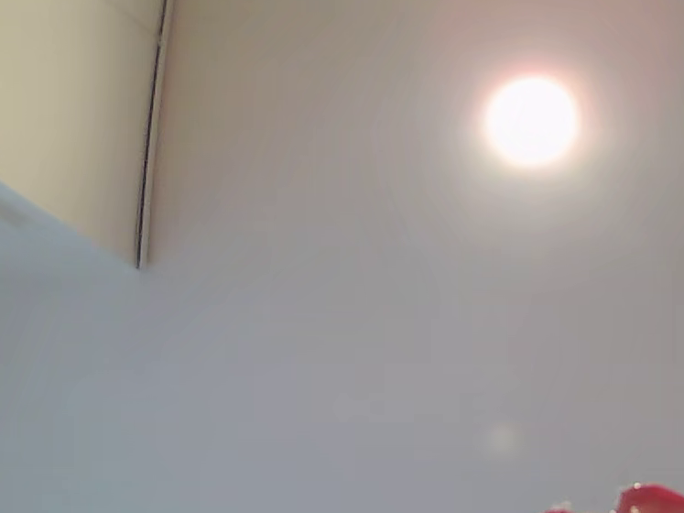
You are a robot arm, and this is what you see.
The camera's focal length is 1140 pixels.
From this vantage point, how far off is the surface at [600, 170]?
79.2 centimetres.
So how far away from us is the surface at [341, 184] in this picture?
84.1 centimetres.
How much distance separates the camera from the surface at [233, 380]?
83.5 centimetres.
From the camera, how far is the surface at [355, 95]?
85.2 centimetres.
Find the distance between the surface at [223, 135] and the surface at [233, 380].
19.1 centimetres.
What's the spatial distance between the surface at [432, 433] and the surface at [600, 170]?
22.2 centimetres.
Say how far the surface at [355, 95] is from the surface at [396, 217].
10.2 centimetres.
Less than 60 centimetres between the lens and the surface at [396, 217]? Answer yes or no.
No.
